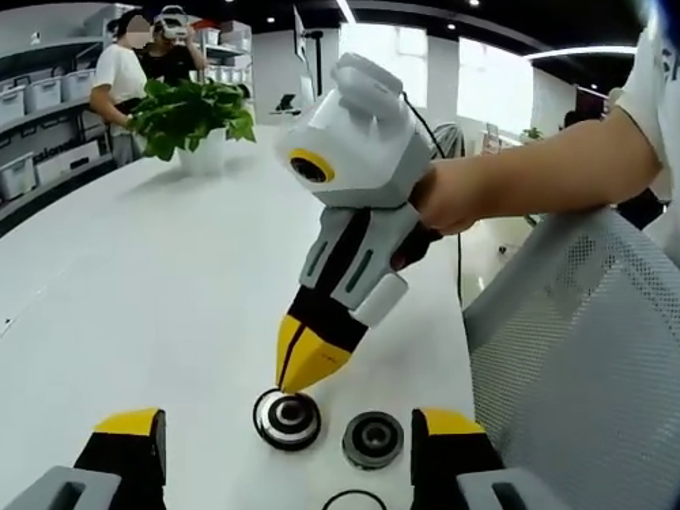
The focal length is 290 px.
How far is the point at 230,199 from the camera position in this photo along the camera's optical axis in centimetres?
55.3

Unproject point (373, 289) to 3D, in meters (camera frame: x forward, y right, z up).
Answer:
(0.147, 0.017, -0.017)

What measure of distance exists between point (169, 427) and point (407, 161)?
0.24m

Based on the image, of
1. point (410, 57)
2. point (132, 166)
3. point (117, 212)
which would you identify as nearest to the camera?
point (117, 212)

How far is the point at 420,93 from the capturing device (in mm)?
4753

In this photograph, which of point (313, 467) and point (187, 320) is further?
point (187, 320)

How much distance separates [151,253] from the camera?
0.36 m

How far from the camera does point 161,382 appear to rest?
0.633 ft

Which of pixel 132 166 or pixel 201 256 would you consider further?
pixel 132 166

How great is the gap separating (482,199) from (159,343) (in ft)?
1.00

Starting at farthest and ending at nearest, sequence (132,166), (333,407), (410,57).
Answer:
(410,57) > (132,166) > (333,407)

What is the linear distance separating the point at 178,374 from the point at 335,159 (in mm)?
212

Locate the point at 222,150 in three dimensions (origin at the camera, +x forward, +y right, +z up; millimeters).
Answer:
(742, -328, 310)

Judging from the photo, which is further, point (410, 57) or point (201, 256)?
point (410, 57)

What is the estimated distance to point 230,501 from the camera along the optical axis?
0.12 m

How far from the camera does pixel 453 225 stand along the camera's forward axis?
198mm

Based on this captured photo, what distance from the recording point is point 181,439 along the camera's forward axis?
155mm

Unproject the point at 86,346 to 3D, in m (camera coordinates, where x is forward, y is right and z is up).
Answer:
(0.204, -0.265, -0.091)

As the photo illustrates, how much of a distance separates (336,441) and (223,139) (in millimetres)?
795

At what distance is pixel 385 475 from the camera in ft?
0.50

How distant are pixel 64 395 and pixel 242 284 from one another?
23.9 cm

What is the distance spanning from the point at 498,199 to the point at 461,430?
0.558 ft

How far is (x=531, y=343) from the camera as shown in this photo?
0.21 meters
